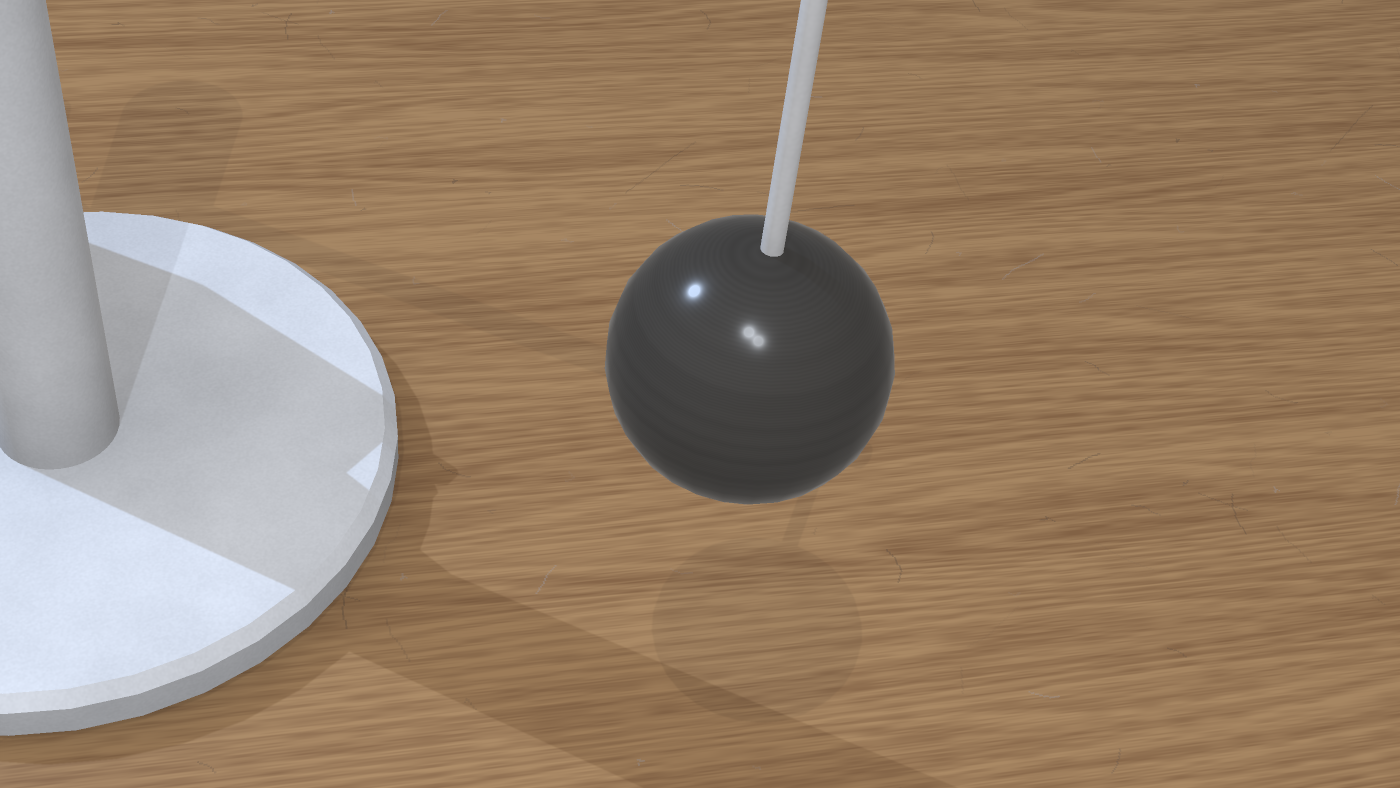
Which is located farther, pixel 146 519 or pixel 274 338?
pixel 274 338

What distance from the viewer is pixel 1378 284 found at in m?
0.55

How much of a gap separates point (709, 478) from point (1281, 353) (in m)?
0.30

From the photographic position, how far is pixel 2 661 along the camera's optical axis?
400 millimetres

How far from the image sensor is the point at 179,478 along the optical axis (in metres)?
0.44

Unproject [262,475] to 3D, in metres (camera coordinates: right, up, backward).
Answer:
(-0.101, -0.019, -0.441)

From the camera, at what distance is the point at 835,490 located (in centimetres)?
47.4

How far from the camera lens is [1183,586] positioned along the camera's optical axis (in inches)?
18.27

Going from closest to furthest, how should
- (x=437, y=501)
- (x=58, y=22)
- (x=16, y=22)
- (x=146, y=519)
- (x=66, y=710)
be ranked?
(x=16, y=22) < (x=66, y=710) < (x=146, y=519) < (x=437, y=501) < (x=58, y=22)

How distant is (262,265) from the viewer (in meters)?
0.49

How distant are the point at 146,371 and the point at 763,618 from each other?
0.16m

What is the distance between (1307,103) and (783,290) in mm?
398

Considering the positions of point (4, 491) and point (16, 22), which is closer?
point (16, 22)

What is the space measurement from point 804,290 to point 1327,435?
286 millimetres

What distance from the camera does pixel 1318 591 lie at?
1.533ft

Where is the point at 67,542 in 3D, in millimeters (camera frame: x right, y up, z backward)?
(-140, -33, -422)

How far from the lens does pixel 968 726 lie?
42.9 centimetres

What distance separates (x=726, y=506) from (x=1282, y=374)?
16.5 cm

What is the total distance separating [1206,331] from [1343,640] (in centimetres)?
10.6

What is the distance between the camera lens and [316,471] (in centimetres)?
44.4

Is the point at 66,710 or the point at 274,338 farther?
the point at 274,338

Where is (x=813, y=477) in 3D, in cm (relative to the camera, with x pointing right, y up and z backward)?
(1.6, -1.2, -27.3)

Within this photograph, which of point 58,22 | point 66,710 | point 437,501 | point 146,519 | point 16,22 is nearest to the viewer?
point 16,22
